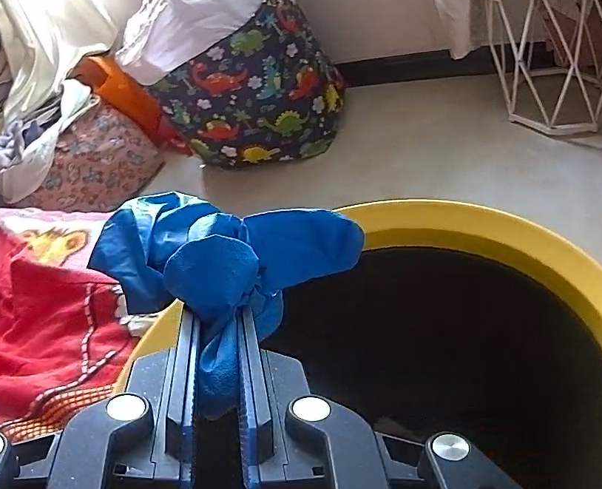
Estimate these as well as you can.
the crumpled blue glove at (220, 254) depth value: 117 millimetres
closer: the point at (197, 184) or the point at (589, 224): the point at (589, 224)
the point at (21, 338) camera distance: 351 millimetres
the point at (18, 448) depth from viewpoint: 66 millimetres
